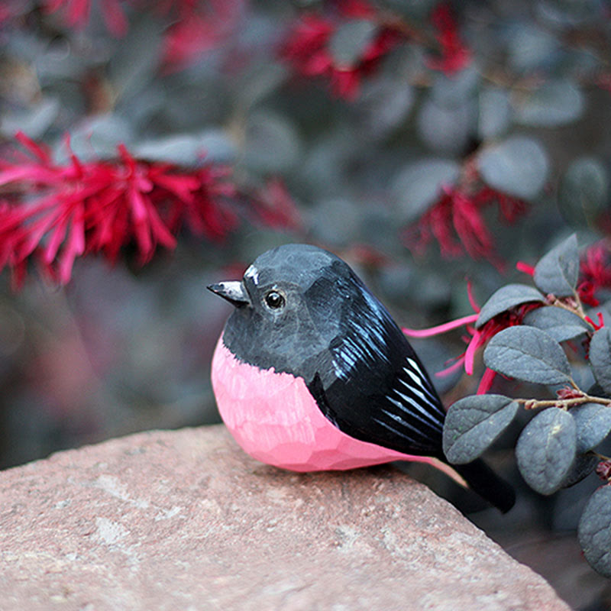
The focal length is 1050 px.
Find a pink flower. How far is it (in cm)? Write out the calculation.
Pixel: (476, 336)
Edge pixels: (436, 374), (540, 302)
Size in pixels = √((540 − 436)² + (374 − 302)²) = 126 px
Real size ≈ 3.6 cm
Depth = focal length × real size / size in pixels = 1050 × 3.6 / 126 = 30.0 cm
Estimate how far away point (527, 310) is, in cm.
29.5
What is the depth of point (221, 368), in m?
0.303
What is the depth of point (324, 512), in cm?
29.6
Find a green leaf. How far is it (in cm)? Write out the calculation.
Pixel: (528, 356)
Edge pixels: (488, 344), (570, 369)
Size in pixels = √((570 − 488)² + (369 − 344)²) = 86 px
Real size ≈ 2.2 cm
Depth = focal length × real size / size in pixels = 1050 × 2.2 / 86 = 26.9 cm
